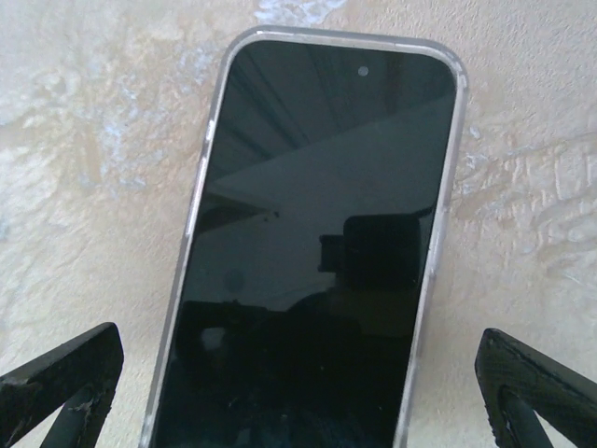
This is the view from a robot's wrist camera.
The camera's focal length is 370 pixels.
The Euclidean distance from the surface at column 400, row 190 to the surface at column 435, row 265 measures 27 mm.
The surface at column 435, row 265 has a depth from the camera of 112 mm.
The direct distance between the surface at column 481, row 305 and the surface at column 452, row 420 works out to 35 mm.
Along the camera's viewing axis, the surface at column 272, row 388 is 106 mm out.
